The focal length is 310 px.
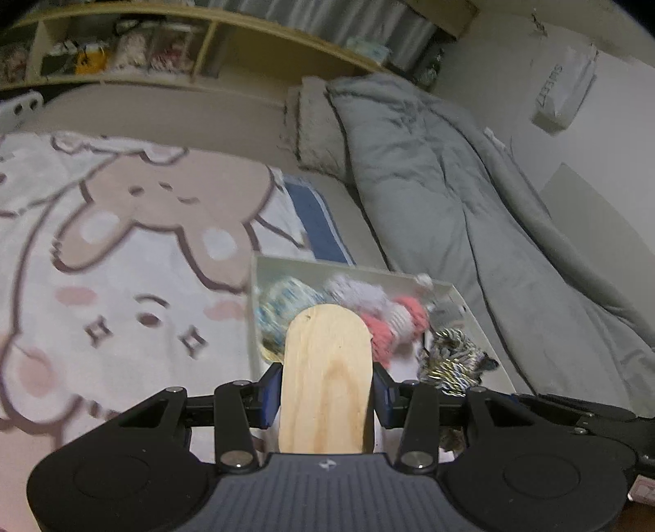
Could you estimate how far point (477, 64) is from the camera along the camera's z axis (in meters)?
0.932

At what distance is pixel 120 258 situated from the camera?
0.947 feet

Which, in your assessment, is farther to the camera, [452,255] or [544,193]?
[544,193]

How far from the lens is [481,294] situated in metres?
0.442

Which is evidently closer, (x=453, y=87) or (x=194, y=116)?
(x=194, y=116)

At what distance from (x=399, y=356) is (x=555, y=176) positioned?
0.866m

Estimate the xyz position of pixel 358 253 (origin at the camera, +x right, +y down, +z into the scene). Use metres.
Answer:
(0.055, -0.080, 0.537)

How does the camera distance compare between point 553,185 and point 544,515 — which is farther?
point 553,185

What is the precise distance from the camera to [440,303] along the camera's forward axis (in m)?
0.419

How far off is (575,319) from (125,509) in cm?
58.4

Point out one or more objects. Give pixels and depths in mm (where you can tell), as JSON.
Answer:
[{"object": "pale wooden block", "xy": [326, 380], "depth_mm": 126}, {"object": "white box", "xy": [483, 340]}]

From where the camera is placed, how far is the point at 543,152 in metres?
0.752

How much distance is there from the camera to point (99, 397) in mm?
190

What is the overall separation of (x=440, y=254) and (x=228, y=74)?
1138 mm

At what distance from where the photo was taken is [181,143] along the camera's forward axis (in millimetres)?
543

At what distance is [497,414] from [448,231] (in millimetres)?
491

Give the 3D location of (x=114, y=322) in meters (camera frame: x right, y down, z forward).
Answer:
(-0.206, 0.023, 0.241)

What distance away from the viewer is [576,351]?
1.076ft
